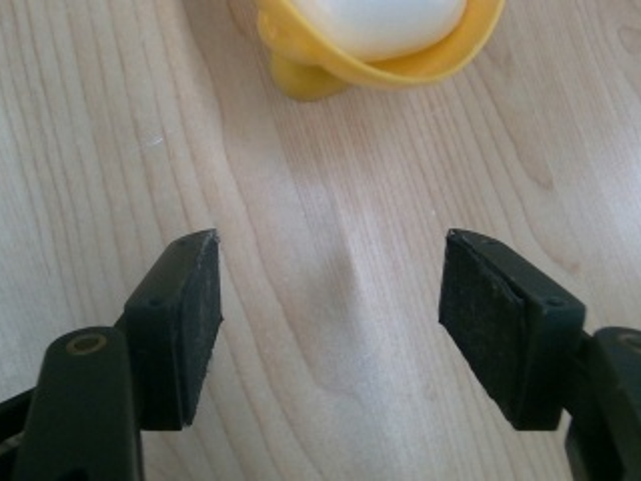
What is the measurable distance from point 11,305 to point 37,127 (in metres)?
0.06

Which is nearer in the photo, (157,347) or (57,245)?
(157,347)

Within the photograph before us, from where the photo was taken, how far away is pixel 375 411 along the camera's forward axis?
0.15m

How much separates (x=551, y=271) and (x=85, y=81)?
179 mm

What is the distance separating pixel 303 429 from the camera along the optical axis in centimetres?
14.7

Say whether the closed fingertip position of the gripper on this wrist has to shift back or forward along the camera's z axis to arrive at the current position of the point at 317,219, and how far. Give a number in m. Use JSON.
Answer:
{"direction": "forward", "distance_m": 0.039}

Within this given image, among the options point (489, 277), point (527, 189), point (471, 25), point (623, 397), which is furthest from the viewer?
point (527, 189)

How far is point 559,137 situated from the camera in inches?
6.73

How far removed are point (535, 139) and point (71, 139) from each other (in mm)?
167

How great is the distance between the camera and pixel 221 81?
149 millimetres

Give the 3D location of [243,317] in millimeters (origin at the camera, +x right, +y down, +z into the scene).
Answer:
(-26, 26, 146)

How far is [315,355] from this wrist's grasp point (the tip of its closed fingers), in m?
0.05

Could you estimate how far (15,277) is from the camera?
134mm

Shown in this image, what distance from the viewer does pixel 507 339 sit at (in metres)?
0.08

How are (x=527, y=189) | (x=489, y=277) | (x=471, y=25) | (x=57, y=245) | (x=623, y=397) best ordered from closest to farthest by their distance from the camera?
(x=623, y=397) < (x=489, y=277) < (x=471, y=25) < (x=57, y=245) < (x=527, y=189)

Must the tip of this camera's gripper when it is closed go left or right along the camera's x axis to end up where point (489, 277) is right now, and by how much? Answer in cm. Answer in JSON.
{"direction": "right", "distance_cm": 2.9}

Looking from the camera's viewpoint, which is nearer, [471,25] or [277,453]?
[471,25]

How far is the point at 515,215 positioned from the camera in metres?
0.17

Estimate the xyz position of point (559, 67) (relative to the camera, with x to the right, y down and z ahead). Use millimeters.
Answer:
(93, -67, 173)

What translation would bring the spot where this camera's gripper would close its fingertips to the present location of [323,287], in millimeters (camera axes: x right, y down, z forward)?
(-2, 10, 38)

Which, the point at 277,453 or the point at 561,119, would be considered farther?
the point at 561,119

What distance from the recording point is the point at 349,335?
0.15 meters

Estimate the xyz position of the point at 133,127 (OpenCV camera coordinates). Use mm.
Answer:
(-63, -38, 143)

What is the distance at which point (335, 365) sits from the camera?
15.0 centimetres

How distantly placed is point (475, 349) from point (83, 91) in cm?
14.2

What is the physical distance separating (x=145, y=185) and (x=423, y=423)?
12.6 centimetres
